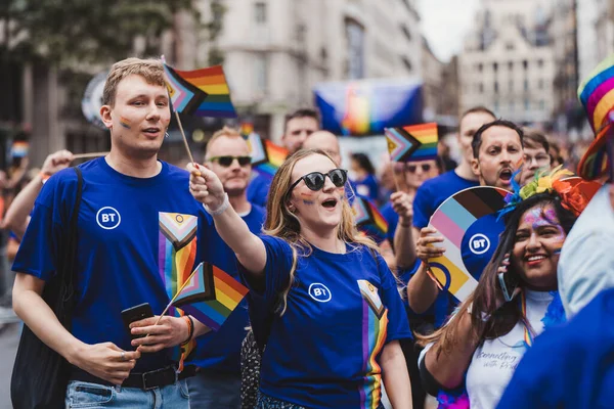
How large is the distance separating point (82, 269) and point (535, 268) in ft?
5.54

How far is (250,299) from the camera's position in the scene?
346 cm

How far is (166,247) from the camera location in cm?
363

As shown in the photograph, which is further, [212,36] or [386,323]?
[212,36]

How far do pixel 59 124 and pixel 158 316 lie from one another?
30681 mm

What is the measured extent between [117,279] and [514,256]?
1.49 metres

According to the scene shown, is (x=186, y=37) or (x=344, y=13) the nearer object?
(x=186, y=37)

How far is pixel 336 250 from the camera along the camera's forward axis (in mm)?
3650

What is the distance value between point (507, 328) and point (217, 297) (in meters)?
1.07

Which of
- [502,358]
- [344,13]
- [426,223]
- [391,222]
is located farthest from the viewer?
[344,13]

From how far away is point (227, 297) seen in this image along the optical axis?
11.4 feet

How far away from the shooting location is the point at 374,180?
10852 millimetres

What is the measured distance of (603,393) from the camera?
1.70m

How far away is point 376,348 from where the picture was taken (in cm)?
353

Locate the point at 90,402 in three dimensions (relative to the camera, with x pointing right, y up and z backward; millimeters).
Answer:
(-810, -741, -3461)

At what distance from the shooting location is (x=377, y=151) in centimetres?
2472

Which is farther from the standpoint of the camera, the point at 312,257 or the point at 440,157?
the point at 440,157

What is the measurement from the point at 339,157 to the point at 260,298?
3165 mm

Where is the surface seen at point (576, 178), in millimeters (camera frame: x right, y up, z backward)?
(996, 96, -3414)

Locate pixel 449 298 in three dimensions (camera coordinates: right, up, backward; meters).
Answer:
(0.67, -0.44, -4.36)

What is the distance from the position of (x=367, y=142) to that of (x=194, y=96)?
21213 millimetres

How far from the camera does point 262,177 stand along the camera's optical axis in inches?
290

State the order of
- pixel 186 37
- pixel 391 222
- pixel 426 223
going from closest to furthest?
pixel 426 223, pixel 391 222, pixel 186 37
